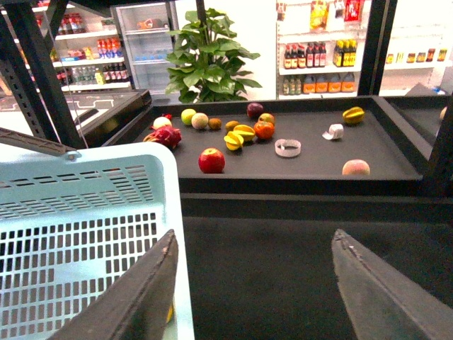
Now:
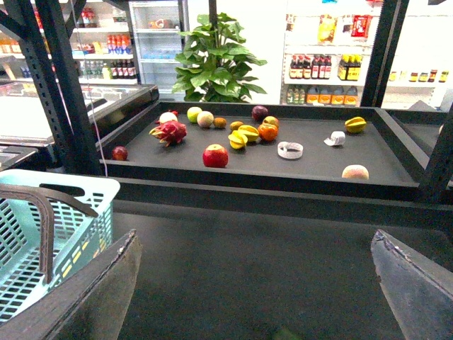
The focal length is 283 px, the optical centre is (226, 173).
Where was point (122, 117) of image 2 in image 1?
[116, 126]
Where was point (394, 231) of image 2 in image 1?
[397, 227]
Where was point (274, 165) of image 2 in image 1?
[272, 165]
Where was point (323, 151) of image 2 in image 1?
[321, 146]
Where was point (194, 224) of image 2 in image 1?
[193, 234]
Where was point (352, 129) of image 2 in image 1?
[351, 120]
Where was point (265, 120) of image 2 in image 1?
[260, 118]
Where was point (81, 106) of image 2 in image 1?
[70, 122]
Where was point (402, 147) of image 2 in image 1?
[402, 137]
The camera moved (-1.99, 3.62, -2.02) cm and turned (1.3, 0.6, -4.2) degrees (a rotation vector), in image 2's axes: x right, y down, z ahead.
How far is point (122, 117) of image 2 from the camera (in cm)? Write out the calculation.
Match in image 1: (116, 126)
Lens distortion: small
Without the rotation = (116, 126) rotated by (-1.3, -0.6, 4.2) degrees = (117, 124)
Parallax in y = 124 - 117 = 7 px, too small to triangulate
Estimated depth ≈ 132.1 cm
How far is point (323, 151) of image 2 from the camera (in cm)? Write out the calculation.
Match in image 1: (321, 146)
Lens distortion: small
Without the rotation = (321, 146) rotated by (-1.3, -0.6, 4.2) degrees = (319, 159)
Parallax in y = 159 - 151 = 8 px, too small to triangulate
Estimated depth ≈ 114.9 cm
